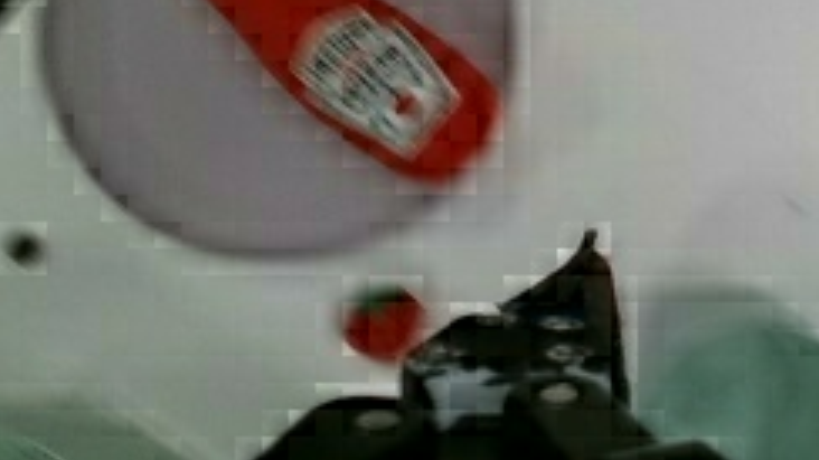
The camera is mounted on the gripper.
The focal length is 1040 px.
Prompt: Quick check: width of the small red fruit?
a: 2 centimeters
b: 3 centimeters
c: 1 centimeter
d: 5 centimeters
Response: d

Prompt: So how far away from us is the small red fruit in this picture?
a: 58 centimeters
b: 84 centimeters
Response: a

